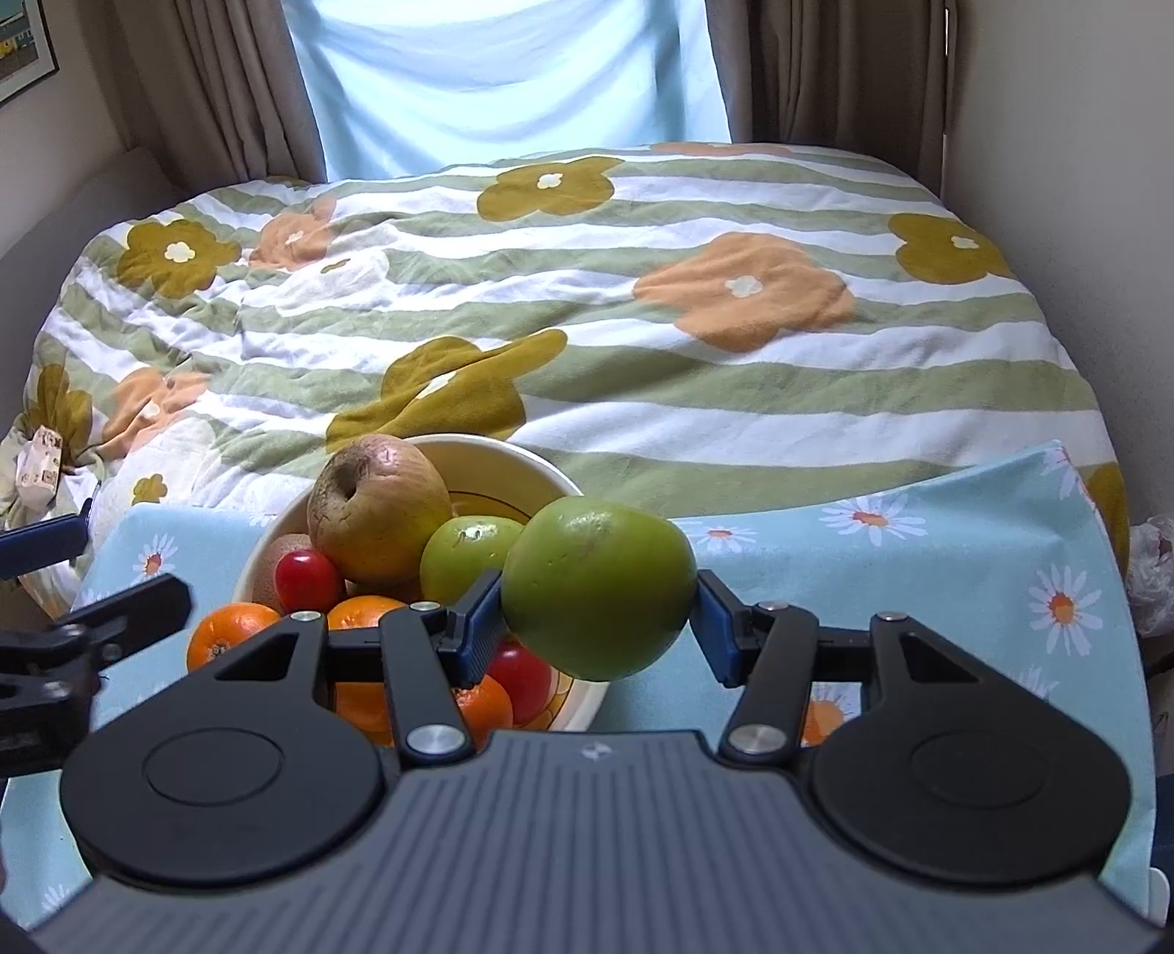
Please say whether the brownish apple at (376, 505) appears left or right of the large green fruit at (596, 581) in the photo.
Left
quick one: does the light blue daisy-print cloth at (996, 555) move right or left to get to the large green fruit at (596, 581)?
Left
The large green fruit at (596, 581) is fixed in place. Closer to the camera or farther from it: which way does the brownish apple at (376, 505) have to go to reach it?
Closer
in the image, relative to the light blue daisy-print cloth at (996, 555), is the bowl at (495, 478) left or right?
Left
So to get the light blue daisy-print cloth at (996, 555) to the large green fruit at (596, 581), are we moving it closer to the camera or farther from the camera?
Closer
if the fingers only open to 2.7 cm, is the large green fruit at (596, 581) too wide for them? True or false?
True
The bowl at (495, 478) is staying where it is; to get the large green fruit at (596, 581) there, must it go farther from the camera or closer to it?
Farther
